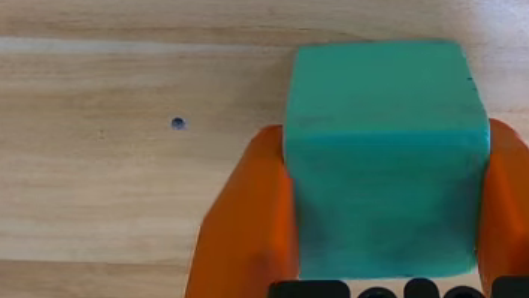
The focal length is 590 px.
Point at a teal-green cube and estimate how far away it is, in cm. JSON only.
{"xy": [387, 125], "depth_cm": 11.4}
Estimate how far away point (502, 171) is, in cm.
11.2
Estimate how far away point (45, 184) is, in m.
0.171
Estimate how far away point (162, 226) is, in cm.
17.9
